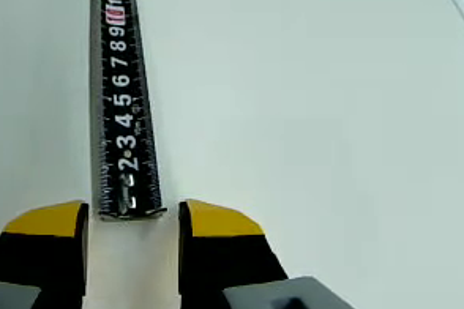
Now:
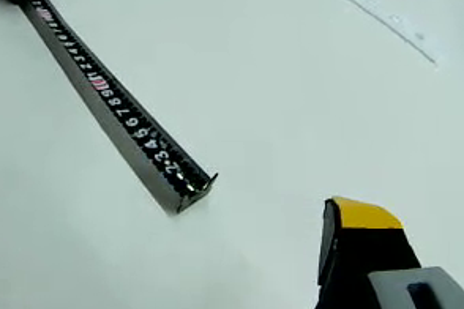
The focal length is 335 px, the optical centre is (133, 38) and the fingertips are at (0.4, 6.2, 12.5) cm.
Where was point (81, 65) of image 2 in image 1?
out of view
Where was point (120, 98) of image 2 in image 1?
[128, 44]
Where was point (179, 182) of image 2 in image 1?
[122, 188]
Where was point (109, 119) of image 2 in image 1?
[97, 66]
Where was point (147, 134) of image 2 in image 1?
[128, 105]
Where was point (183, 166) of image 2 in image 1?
[142, 170]
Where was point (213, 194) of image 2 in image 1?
[164, 221]
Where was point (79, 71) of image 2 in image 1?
out of view
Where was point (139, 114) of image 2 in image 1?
[136, 74]
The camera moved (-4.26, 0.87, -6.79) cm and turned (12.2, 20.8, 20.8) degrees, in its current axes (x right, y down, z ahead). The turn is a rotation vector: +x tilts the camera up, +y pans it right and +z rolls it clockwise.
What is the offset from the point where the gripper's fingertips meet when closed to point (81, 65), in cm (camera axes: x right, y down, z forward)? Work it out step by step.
In image 1: out of view, so can't triangulate
Estimated depth ≈ 23.7 cm
Right of the camera = (x − centre x) × depth ÷ focal length = (81 − 133) × 23.7 ÷ 335 = -3.7 cm
Down from the camera = (y − centre y) × depth ÷ focal length = (65 − 38) × 23.7 ÷ 335 = 1.9 cm
From the fingertips = (right, down, depth) − fingertips = (-3.7, 1.9, 23.7) − (0.4, 6.2, 12.5) = (-4.1, -4.3, 11.2) cm
Would closing now pinch that exact spot? no
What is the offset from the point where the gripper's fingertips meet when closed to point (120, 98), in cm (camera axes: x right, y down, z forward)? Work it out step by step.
In image 1: (128, 44)
Lens distortion: small
With the camera's turn undone = (128, 44) rotated by (-12.2, -20.8, -20.8) degrees = (17, 144)
Parallax in x = 17 − 120 = -103 px
Pixels from centre = 17 − 133 = -116 px
Depth = (focal length × move right − pixels from centre × move ahead) ÷ parallax = (335 × (-4.26) − (-116) × (-6.79)) ÷ (-103) = (-1427.1 − 787.64) ÷ (-103) = -2214.74 ÷ (-103) = 21.5 cm
Right of the camera = (x − centre x) × depth ÷ focal length = (120 − 133) × 21.5 ÷ 335 = -0.8 cm
Down from the camera = (y − centre y) × depth ÷ focal length = (98 − 38) × 21.5 ÷ 335 = 3.9 cm
From the fingertips = (right, down, depth) − fingertips = (-0.8, 3.9, 21.5) − (0.4, 6.2, 12.5) = (-1.2, -2.3, 9.0) cm
Would closing now pinch that exact spot? no
